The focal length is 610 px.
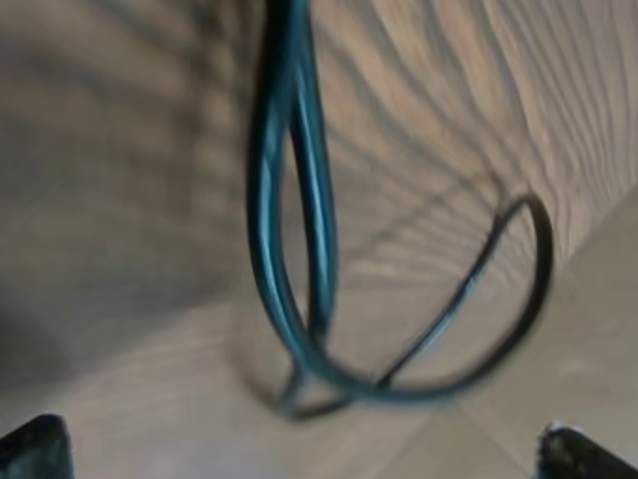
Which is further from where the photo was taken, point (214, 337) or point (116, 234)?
point (214, 337)

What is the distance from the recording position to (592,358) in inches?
22.79

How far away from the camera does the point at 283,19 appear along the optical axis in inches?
3.11

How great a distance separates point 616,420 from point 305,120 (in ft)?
1.903

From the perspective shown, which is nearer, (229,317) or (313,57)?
(313,57)

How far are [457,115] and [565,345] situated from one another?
501 millimetres

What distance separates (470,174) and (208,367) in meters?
0.100

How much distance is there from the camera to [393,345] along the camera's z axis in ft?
0.891

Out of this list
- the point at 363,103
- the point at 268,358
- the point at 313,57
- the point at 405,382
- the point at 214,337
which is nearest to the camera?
the point at 313,57

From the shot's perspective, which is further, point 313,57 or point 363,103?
point 363,103

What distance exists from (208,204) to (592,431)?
578 mm

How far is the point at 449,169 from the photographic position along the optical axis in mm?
176

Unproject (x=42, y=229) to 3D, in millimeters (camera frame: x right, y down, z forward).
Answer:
(-36, -1, 79)

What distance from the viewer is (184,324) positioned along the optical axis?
124 millimetres

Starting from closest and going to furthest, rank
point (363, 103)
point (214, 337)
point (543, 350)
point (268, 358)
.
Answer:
point (363, 103), point (214, 337), point (268, 358), point (543, 350)

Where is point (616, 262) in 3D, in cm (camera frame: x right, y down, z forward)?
(28.1, 2.2, 57.6)

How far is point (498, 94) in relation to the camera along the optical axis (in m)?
0.163

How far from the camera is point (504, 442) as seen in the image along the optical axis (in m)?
0.608

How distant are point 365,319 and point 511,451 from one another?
466 millimetres

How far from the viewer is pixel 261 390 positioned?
0.605ft

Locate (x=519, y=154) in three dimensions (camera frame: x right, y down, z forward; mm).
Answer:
(71, -30, 217)

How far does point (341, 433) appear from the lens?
0.324 m
